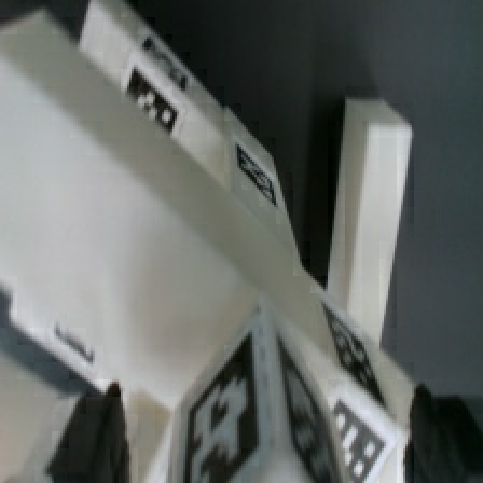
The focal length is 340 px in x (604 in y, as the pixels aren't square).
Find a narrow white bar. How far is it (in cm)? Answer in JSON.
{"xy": [371, 205], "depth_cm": 16.1}
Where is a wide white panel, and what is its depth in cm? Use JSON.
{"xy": [130, 238], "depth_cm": 8.0}
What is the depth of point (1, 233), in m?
0.08
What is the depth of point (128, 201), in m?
0.08
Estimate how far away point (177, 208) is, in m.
0.08
